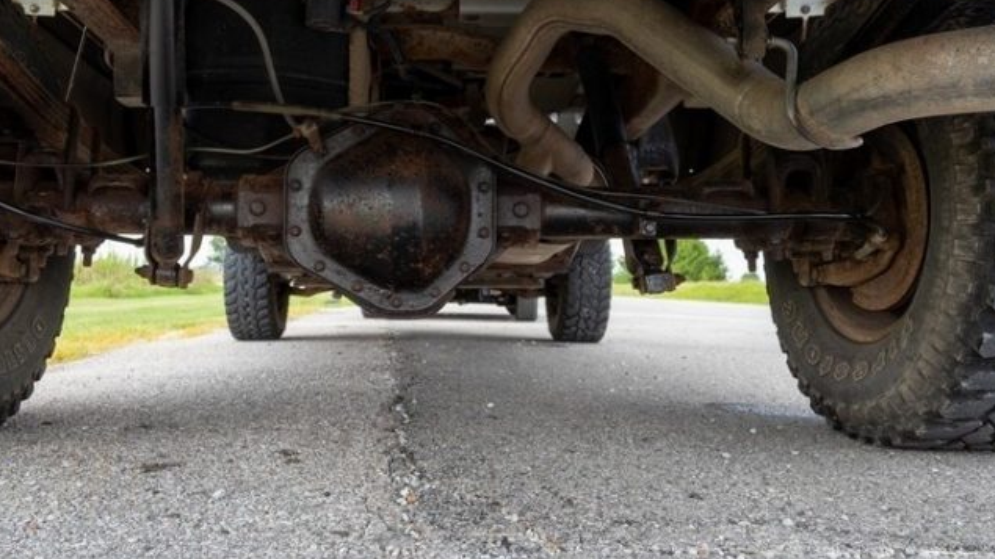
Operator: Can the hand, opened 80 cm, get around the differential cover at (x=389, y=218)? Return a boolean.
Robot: true
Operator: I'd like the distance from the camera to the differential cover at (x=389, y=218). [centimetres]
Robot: 150.6 cm
